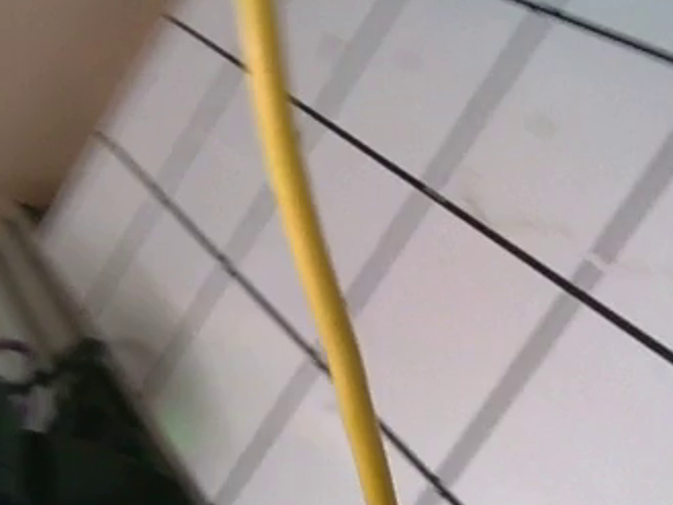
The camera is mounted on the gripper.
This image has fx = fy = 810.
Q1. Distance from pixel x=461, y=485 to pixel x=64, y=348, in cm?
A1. 33.2 centimeters

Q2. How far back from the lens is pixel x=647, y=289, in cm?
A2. 30.3 centimeters

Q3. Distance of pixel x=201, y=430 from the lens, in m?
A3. 0.449 meters

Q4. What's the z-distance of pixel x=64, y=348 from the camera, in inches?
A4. 22.0 inches

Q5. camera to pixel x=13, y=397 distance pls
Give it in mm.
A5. 408 millimeters

